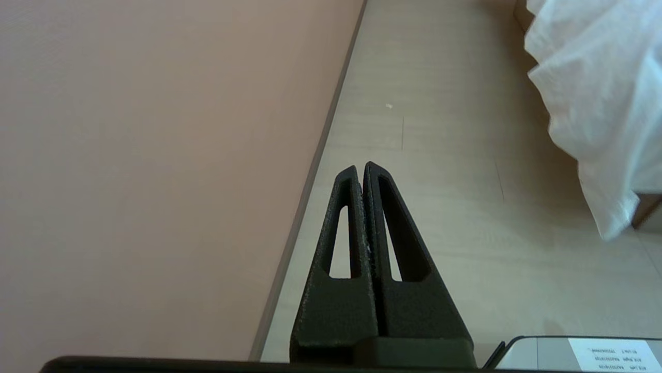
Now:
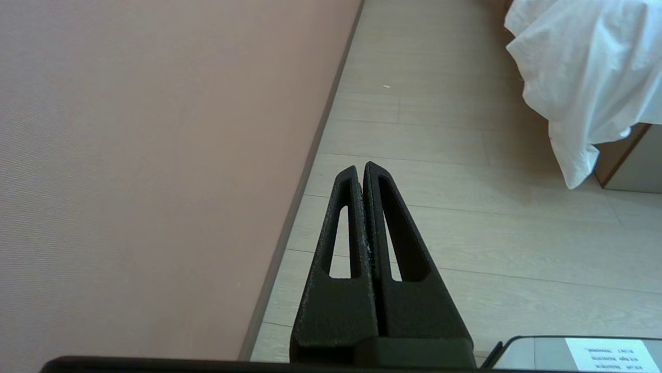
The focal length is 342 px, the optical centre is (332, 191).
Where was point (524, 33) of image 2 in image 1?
[550, 61]
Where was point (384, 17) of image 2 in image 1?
[386, 27]
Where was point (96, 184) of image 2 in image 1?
out of view
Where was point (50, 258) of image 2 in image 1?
out of view
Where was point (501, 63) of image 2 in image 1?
[512, 80]
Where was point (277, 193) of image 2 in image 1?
[265, 246]
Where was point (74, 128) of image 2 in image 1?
out of view
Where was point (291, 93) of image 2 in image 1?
[282, 129]
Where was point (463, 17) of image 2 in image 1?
[469, 28]
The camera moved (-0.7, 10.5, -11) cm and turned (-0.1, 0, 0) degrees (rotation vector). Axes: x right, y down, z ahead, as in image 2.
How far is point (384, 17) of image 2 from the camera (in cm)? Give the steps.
Match in image 1: (386, 27)
Lens distortion: small
Corrected for the turn = (386, 27) rotated by (0.1, 0, 0) degrees = (386, 26)
Shift in y = 26 − 17 = 9 px, too small to triangulate
Depth ≈ 196.2 cm
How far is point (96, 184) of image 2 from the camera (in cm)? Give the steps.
Match in image 1: out of view, so can't triangulate
Depth ≈ 29.4 cm
